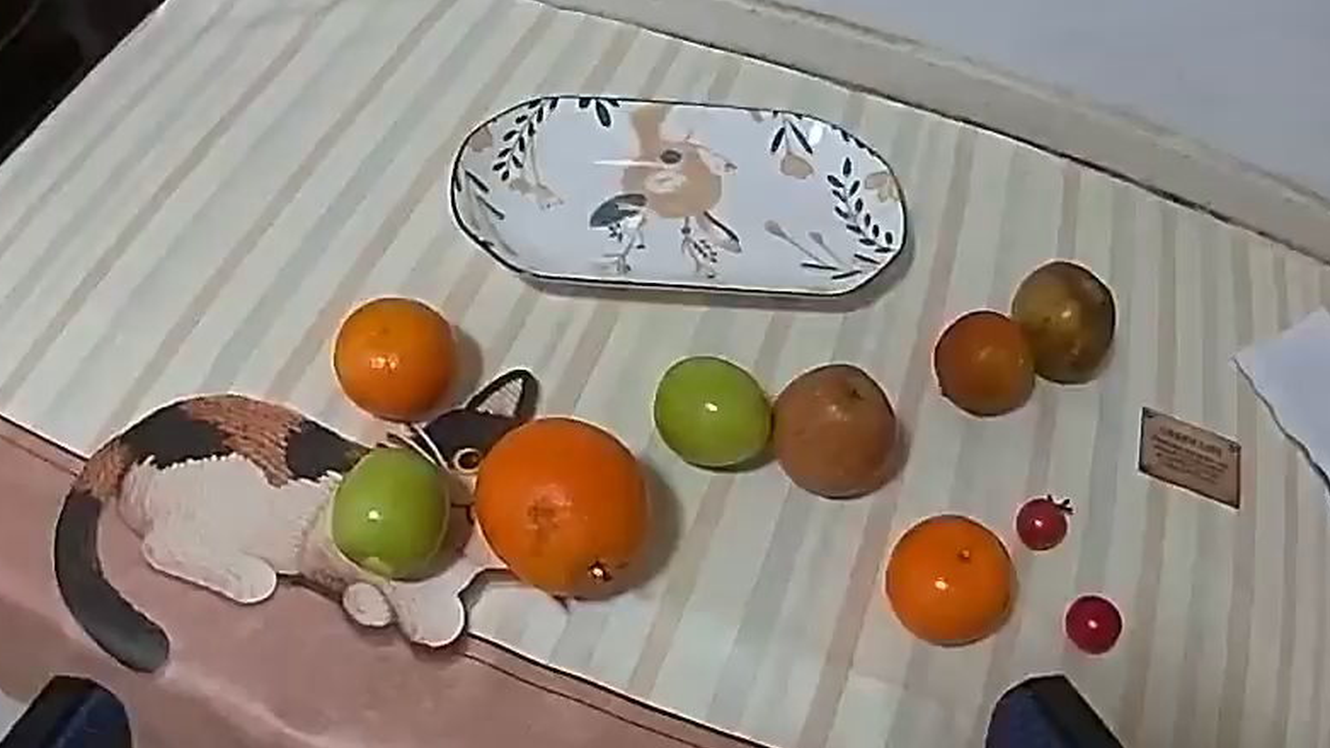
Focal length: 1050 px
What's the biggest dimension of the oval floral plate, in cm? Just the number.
27.8
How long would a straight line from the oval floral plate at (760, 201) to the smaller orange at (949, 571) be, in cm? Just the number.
27.4
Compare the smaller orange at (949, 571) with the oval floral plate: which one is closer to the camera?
smaller orange
